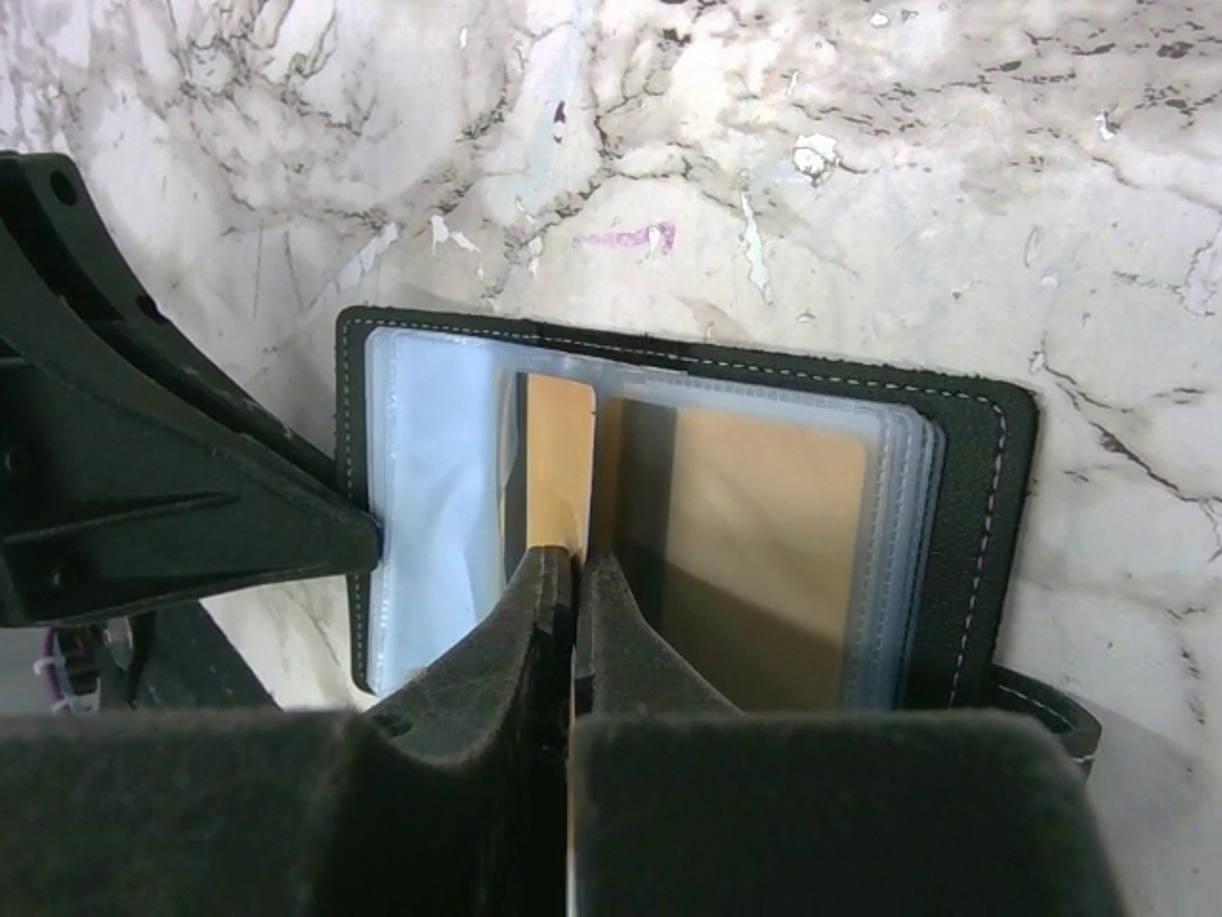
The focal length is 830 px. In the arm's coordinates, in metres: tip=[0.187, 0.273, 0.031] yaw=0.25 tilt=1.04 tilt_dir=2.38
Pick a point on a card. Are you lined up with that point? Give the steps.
Card: pixel (560, 476)
Spot straight below the gripper: (655, 554)
Error right in the image ≈ -0.007 m
Error up in the image ≈ 0.016 m
Image right, in the arm's axes = (cos(yaw), sin(yaw)) = (cos(0.25), sin(0.25)) = (0.969, 0.247)
Image up, in the arm's axes = (-sin(yaw), cos(yaw)) = (-0.247, 0.969)
Move = error right * image right + error up * image up = -0.007 * (0.969, 0.247) + 0.016 * (-0.247, 0.969) = (-0.011, 0.014) m
Target = tip + move = (0.187, 0.273) + (-0.011, 0.014) = (0.176, 0.287) m
Distance to move = sqrt((-0.011)^2 + 0.014^2) = 0.018 m
Lined up (within 0.02 m)? 0.018 < 0.02, so yes
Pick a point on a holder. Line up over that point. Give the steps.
Holder: pixel (982, 516)
Spot straight below the gripper: (655, 554)
Error right in the image ≈ 0.064 m
Error up in the image ≈ 0.013 m
Image right, in the arm's axes = (cos(yaw), sin(yaw)) = (cos(0.25), sin(0.25)) = (0.969, 0.247)
Image up, in the arm's axes = (-sin(yaw), cos(yaw)) = (-0.247, 0.969)
Move = error right * image right + error up * image up = 0.064 * (0.969, 0.247) + 0.013 * (-0.247, 0.969) = (0.059, 0.028) m
Target = tip + move = (0.187, 0.273) + (0.059, 0.028) = (0.246, 0.301) m
Distance to move = sqrt(0.059^2 + 0.028^2) = 0.065 m
Lined up already (within 0.02 m)? 0.065 >= 0.02, so no
